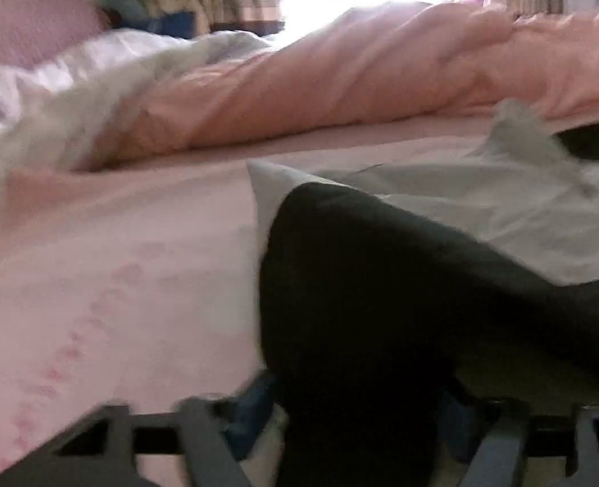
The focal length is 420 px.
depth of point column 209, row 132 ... 53.0 cm
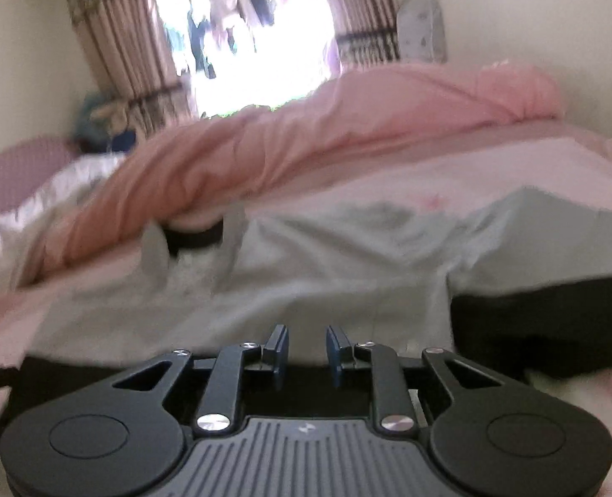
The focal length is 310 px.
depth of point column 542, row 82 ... 48.1 cm
